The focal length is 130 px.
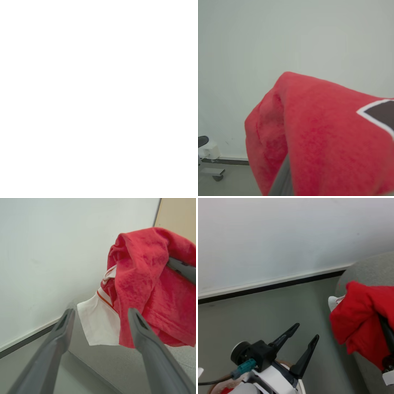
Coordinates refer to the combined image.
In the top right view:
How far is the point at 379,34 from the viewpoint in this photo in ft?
1.575

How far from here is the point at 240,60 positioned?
731 millimetres

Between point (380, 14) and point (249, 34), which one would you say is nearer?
point (380, 14)

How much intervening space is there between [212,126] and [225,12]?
2.204 ft

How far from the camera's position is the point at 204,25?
74.8cm

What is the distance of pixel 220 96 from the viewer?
843 mm

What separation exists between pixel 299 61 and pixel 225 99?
50.4 centimetres

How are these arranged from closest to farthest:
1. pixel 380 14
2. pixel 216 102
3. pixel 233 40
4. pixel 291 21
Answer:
pixel 380 14, pixel 291 21, pixel 233 40, pixel 216 102

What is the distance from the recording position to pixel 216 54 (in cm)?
77.2

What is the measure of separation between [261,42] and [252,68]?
0.447 feet

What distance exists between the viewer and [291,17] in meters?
0.586

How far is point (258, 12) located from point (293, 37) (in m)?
0.191

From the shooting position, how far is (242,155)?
3.028ft

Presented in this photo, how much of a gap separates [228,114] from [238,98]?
5.65 inches

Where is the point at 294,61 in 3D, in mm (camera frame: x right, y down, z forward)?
(-5, -164, 632)

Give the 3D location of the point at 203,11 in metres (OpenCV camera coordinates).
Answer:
(-0.444, -0.419, 0.728)

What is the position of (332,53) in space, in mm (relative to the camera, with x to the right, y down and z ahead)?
(152, -188, 563)

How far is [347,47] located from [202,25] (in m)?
0.723

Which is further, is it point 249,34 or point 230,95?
point 230,95

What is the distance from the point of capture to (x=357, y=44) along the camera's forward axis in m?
0.518

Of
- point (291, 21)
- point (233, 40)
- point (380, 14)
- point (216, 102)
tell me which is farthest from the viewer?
point (216, 102)

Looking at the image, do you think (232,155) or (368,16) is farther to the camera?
(232,155)

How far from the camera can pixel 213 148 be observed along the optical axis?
955 millimetres
